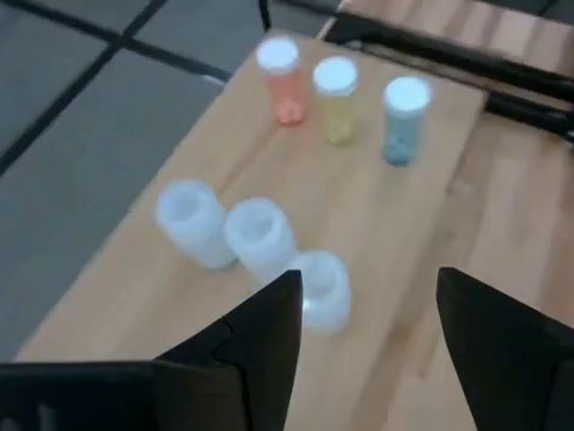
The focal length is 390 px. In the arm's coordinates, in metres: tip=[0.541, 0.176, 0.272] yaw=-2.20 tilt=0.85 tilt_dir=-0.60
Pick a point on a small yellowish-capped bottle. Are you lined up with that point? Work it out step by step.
Small yellowish-capped bottle: at (334, 71)
Going straight down, the gripper lands at: (360, 361)
Gap right in the image ≈ -0.011 m
Gap up in the image ≈ 0.156 m
Image right, in the arm's axes = (cos(yaw), sin(yaw)) = (cos(-2.20), sin(-2.20)) = (-0.589, -0.808)
Image up, in the arm's axes = (-sin(yaw), cos(yaw)) = (0.808, -0.589)
Move = gap right · image right + gap up · image up = -0.011 · (-0.589, -0.808) + 0.156 · (0.808, -0.589) = (0.133, -0.083) m
New position = tip + move = (0.541, 0.176) + (0.133, -0.083) = (0.674, 0.093) m
Length of the move = √(0.133² + (-0.083)²) = 0.157 m
Lined up (within 0.02 m)? 0.157 ≥ 0.02, so no
